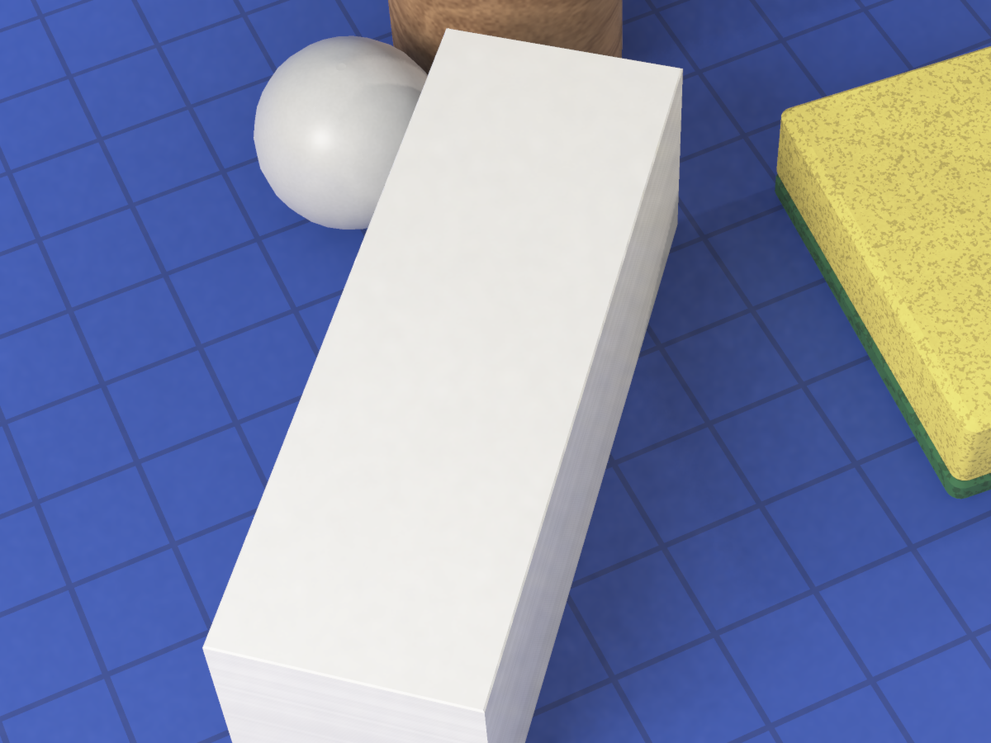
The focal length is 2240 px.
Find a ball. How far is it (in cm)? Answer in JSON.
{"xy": [336, 127], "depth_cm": 47.7}
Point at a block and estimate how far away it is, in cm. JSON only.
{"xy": [458, 409], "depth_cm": 41.7}
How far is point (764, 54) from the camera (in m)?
0.536
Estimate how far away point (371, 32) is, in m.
0.546
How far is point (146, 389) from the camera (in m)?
0.487
